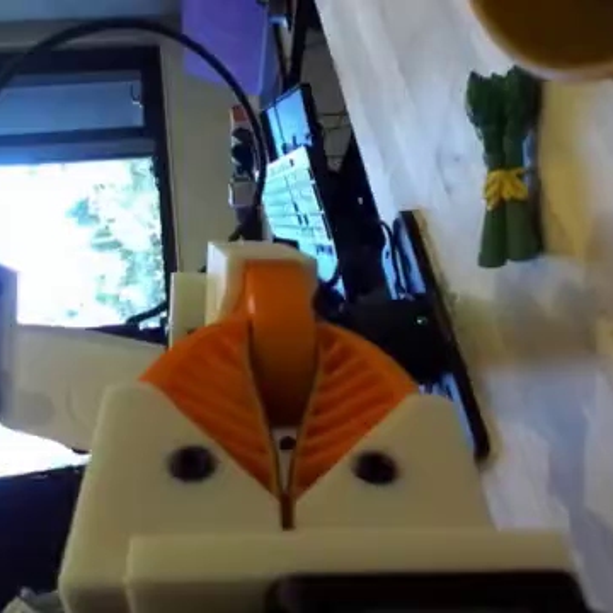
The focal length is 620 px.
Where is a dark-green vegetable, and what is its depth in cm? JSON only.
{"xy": [508, 162], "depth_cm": 31.3}
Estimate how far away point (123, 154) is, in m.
3.304
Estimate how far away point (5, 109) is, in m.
3.308
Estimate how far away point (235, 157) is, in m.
2.355
